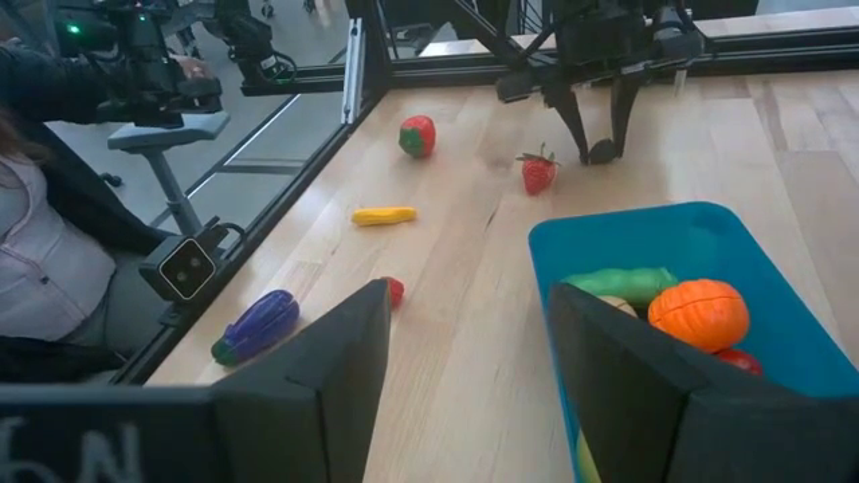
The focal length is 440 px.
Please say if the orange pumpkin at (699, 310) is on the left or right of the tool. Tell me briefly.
Easy: right.
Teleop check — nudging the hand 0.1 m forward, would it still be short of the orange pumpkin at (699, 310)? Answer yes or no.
yes
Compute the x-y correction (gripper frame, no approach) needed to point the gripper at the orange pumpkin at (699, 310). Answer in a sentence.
The gripper should go 0.148 m right and 0.072 m down.
